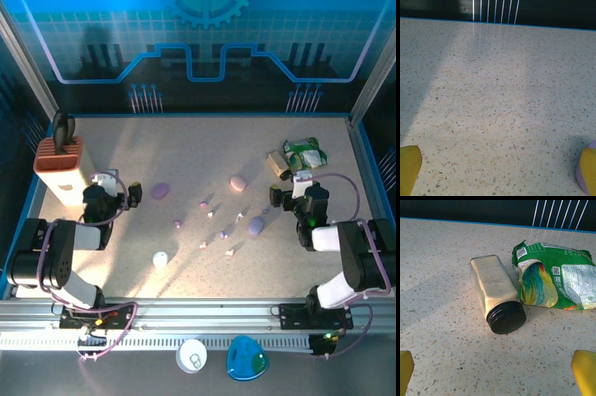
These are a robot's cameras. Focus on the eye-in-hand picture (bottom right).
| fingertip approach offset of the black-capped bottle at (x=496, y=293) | 0.092 m |
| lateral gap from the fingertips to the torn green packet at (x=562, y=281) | Right: 0.099 m |
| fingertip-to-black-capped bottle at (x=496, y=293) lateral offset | Right: 0.006 m |
